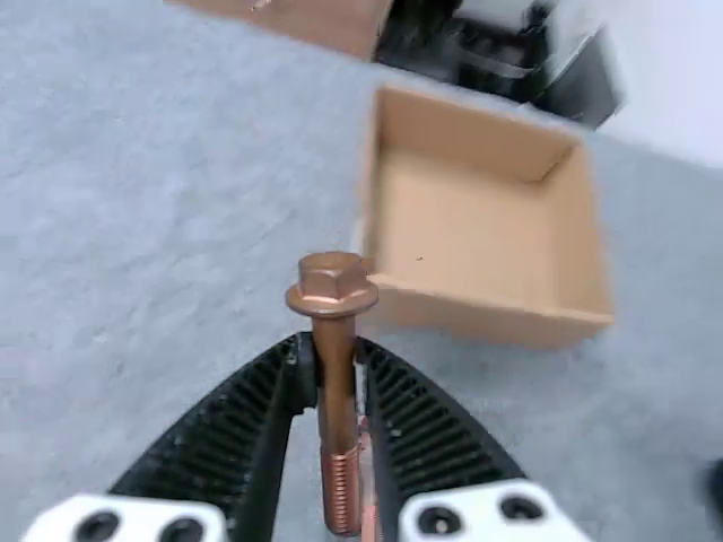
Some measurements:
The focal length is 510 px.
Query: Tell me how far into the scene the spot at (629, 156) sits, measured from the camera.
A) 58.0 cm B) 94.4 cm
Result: A) 58.0 cm
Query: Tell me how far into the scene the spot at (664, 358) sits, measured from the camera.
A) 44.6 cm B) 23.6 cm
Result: A) 44.6 cm
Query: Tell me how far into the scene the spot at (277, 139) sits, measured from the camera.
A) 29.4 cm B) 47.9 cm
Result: B) 47.9 cm
